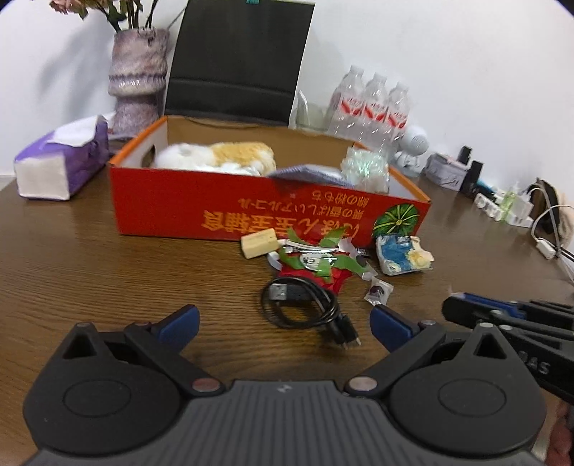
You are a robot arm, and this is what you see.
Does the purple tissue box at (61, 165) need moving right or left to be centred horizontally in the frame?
right
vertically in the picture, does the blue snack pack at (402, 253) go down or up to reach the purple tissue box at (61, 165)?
up
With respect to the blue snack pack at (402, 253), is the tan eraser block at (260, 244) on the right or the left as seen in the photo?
left
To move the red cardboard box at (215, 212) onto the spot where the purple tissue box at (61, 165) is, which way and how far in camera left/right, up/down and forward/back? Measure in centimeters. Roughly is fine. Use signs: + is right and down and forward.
-20, -6, -1
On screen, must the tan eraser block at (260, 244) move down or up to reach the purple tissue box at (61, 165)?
up
